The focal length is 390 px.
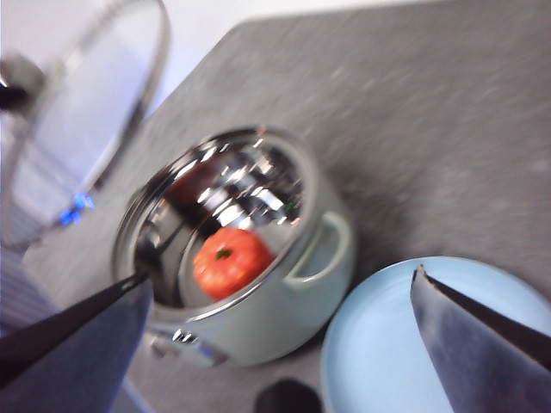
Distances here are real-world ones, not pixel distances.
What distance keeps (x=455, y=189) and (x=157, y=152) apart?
57.0 centimetres

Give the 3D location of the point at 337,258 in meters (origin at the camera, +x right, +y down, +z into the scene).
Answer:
(0.044, 0.042, 0.308)

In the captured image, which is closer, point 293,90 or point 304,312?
point 304,312

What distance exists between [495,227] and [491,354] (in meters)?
0.345

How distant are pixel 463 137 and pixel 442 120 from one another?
42 millimetres

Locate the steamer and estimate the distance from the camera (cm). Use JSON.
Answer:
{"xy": [250, 285], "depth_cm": 31.4}

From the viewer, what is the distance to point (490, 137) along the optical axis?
0.457 metres

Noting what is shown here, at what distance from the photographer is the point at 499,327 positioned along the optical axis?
92mm

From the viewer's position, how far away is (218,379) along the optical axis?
428 millimetres

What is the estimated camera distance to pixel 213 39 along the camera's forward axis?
1.110m

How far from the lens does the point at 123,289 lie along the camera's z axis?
0.355 ft

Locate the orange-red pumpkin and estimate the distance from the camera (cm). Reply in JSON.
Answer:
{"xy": [231, 261], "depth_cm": 38.3}

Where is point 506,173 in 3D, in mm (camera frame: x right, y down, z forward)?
(242, -35, 421)

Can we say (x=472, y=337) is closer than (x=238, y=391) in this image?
Yes

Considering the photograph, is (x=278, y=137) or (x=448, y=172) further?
(x=448, y=172)

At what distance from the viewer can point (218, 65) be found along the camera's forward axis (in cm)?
90.1

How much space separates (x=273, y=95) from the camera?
71.8 centimetres

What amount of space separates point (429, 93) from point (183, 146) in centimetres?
44.8

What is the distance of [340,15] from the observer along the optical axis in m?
0.787
